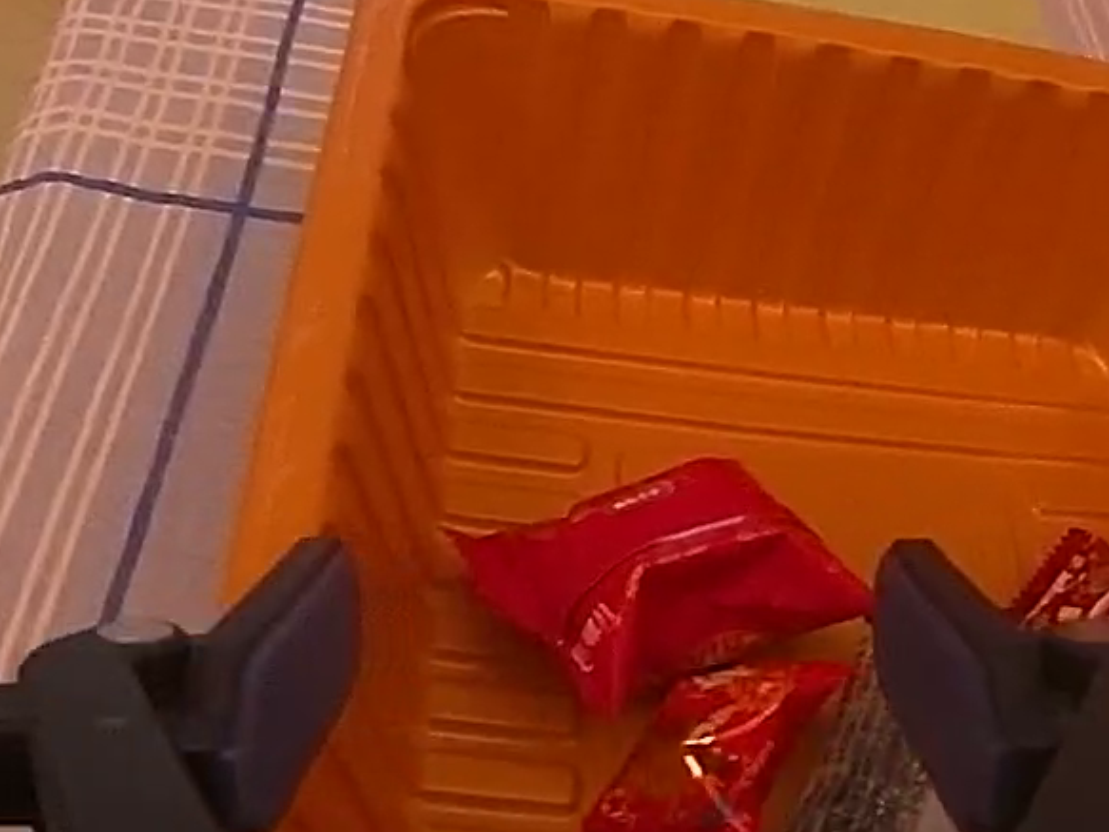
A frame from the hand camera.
Query: In the picture, is the orange tray located at (982, 296) further left or further right than the red candy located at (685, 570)?
Result: Right.
Query: To get to the orange tray located at (982, 296), what vertical direction in the photo does the red candy need to move in?
Result: Up.
Query: width of the red candy more than 0.5 inches?
Result: Yep.
